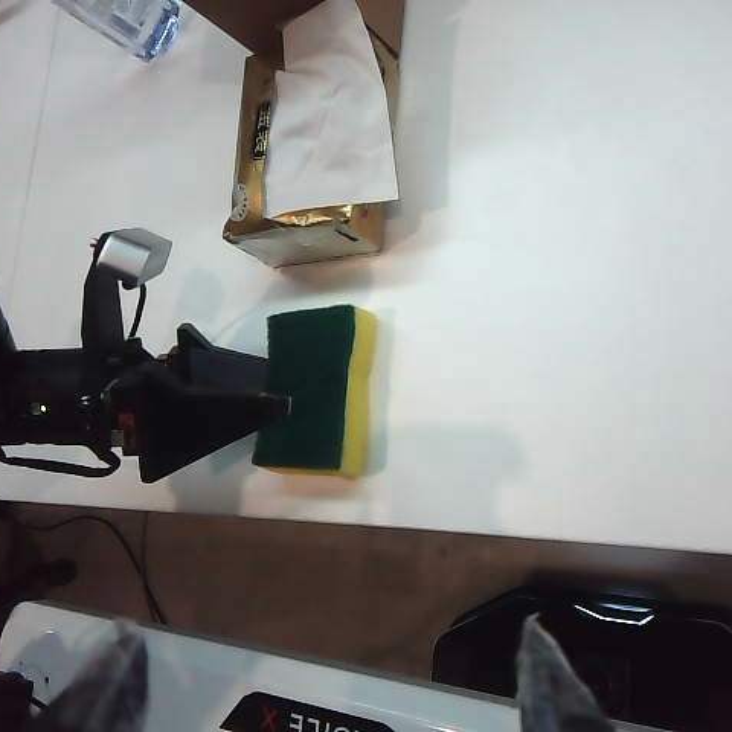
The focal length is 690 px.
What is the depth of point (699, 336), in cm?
34.3
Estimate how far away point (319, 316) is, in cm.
43.9
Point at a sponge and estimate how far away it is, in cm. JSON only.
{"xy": [316, 389], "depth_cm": 42.8}
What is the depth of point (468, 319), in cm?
41.5
